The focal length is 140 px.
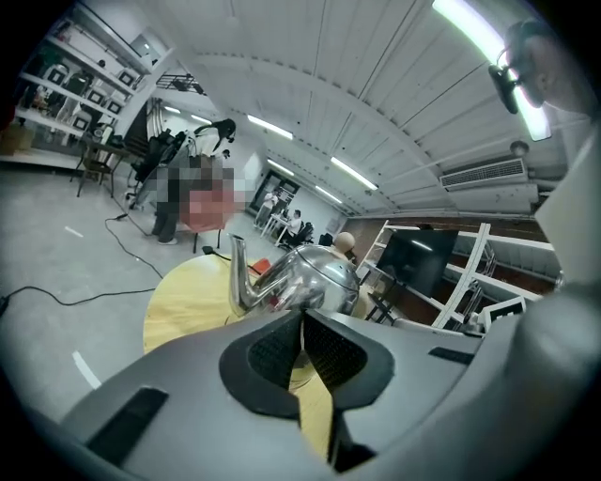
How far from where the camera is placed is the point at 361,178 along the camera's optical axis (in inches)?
113.85

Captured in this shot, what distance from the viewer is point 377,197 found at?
12.358 ft

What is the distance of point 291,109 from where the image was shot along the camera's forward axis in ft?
7.73

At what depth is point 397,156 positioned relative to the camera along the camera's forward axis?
2077mm

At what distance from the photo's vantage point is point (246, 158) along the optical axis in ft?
13.87

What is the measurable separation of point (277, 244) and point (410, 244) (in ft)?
10.55

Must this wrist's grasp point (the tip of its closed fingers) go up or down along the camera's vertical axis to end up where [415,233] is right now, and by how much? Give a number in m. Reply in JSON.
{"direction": "up", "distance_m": 0.130}

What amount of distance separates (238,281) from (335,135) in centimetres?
340.2

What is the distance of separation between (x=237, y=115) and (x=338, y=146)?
3.28 meters

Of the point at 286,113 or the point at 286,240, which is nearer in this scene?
the point at 286,113

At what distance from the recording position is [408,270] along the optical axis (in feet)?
4.68

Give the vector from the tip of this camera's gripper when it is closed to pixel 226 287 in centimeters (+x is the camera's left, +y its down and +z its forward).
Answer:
(18.7, 6.3, 19.6)

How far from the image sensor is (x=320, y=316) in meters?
0.09

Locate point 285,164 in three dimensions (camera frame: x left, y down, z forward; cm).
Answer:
(61.1, -288.0, 509.3)

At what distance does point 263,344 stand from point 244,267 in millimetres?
87

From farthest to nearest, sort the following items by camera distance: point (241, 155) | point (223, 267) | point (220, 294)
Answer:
point (241, 155)
point (223, 267)
point (220, 294)

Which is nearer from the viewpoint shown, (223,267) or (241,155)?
(223,267)

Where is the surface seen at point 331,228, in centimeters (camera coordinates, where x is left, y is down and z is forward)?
(-115.9, -41.8, 553.2)

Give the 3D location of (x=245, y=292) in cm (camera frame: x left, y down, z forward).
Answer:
(6.1, 5.8, 14.2)

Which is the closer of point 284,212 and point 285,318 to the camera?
point 285,318

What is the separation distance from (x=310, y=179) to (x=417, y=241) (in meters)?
4.54

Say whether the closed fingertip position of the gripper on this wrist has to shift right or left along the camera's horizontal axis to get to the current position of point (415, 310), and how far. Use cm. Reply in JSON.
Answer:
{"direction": "right", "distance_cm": 179.6}

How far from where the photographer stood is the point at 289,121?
2.83 m

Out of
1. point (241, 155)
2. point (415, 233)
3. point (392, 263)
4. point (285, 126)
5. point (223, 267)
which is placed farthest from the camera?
point (241, 155)

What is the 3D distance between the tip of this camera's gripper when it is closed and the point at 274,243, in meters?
4.15

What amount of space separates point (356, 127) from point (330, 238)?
3.23 metres

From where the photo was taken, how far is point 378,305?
1.55 metres
